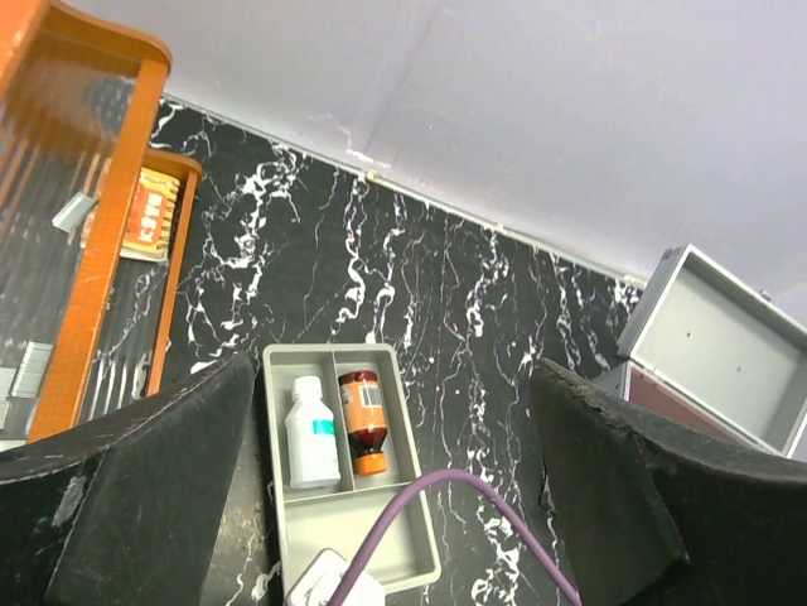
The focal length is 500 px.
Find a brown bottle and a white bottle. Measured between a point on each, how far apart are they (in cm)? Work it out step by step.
Brown bottle: at (362, 404), depth ≈ 48.5 cm
White bottle: at (309, 422), depth ≈ 45.4 cm
Offset across the image ≈ 4.8 cm
Depth offset = 48.5 − 45.4 = 3.1 cm
Straight-line distance = √(offset across the image² + depth offset²) = √(4.8² + 3.1²) = 5.7 cm
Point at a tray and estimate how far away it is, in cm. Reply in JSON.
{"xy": [701, 333], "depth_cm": 62.8}
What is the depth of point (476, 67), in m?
0.604
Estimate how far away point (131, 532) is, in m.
0.083
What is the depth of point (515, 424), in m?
0.605
